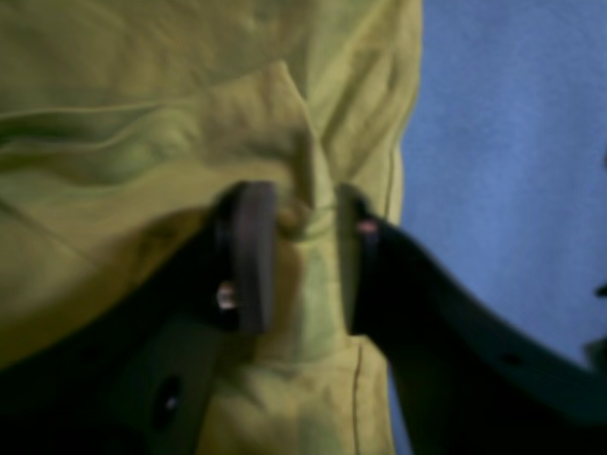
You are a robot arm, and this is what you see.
dist the spot at (473, 50) to the spot at (276, 435)? Give it in mm.
=> Between the spot at (473, 50) and the spot at (276, 435), the distance is 200 mm.
What distance separates the spot at (46, 382) from the camera? Give it in mm.
=> From where the picture was taken, the spot at (46, 382) is about 49 mm away.
Give the depth of the spot at (482, 27) relative to the camera. Give it in mm.
=> The distance from the camera to the spot at (482, 27) comes out to 171 mm.
